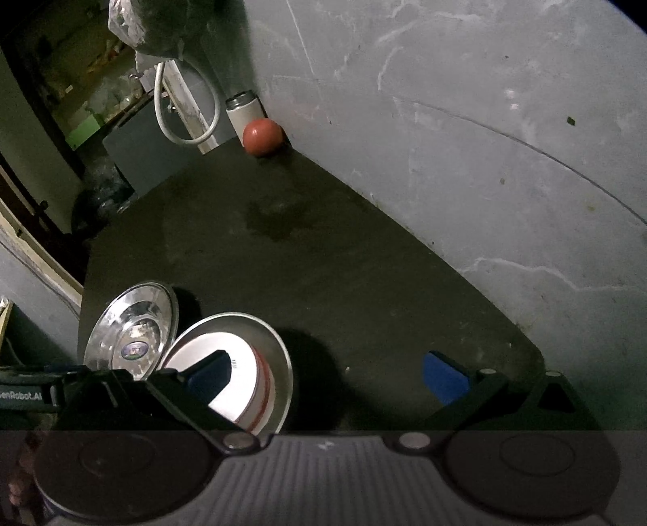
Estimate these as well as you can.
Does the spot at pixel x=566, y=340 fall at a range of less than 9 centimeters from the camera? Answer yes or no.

no

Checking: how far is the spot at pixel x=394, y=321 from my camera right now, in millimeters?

250 millimeters

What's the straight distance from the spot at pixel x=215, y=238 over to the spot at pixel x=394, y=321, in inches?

10.7 inches

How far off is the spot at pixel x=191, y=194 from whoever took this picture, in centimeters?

50.6 centimeters

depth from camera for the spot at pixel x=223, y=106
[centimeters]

72.2 centimeters

